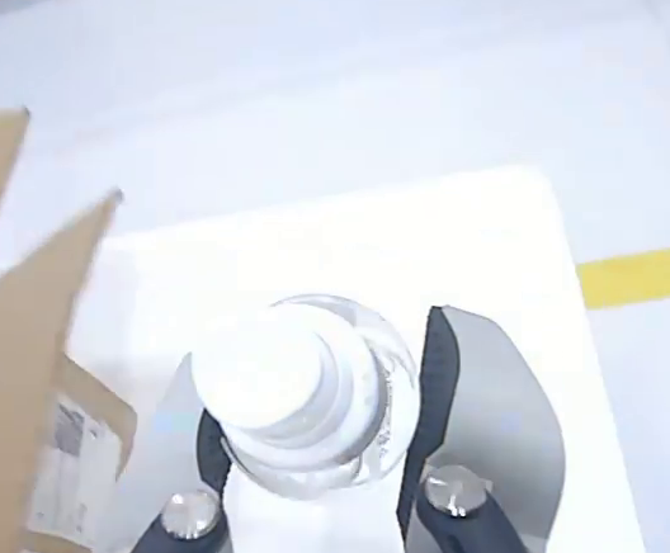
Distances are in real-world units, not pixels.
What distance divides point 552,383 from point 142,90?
1.49 metres

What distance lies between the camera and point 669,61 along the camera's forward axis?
1.27 m

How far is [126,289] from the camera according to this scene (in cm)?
47.7

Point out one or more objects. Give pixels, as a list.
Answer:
- clear bottle (297, 421)

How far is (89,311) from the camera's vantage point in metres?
0.47

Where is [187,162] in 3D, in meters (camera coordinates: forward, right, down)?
(1.423, -0.343, -0.238)

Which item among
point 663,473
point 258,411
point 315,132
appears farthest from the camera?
point 315,132

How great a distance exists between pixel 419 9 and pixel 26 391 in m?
1.53

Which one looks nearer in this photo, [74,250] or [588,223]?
[74,250]

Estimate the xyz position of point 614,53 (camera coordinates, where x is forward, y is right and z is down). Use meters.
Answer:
(1.314, 0.586, -0.458)

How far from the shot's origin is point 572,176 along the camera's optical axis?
1.16 metres

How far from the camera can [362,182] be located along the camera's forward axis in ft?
4.17

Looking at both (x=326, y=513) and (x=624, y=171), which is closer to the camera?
(x=326, y=513)

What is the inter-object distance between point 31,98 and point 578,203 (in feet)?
4.72

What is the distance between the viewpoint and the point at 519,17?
4.727ft

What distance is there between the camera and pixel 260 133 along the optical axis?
4.662 ft

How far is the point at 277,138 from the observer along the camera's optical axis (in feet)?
4.59

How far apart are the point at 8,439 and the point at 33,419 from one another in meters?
0.02
